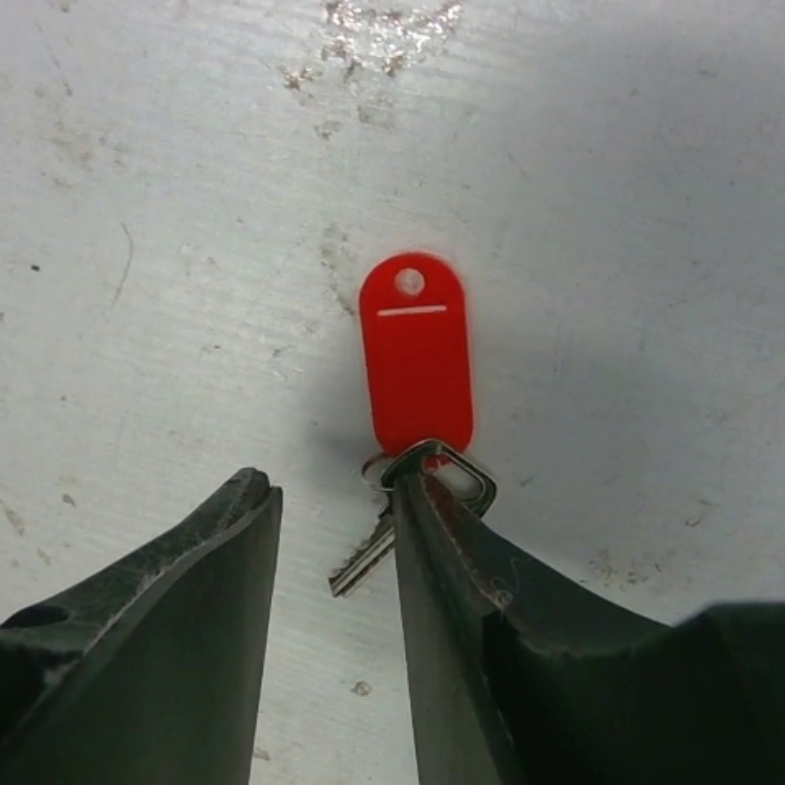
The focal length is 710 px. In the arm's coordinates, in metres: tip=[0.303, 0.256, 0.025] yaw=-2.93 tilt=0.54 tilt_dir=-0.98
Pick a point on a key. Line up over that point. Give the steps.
Key: at (360, 566)
Spot straight below the gripper: (352, 440)
Error right in the image ≈ 0.003 m
Error up in the image ≈ -0.034 m
Image right, in the arm's axes = (cos(yaw), sin(yaw)) = (cos(-2.93), sin(-2.93)) = (-0.978, -0.210)
Image up, in the arm's axes = (-sin(yaw), cos(yaw)) = (0.210, -0.978)
Move = error right * image right + error up * image up = 0.003 * (-0.978, -0.210) + (-0.034) * (0.210, -0.978) = (-0.010, 0.033) m
Target = tip + move = (0.303, 0.256) + (-0.010, 0.033) = (0.293, 0.289) m
Distance to move = sqrt((-0.010)^2 + 0.033^2) = 0.034 m
Lined up before moving (within 0.02 m)? 0.034 >= 0.02, so no
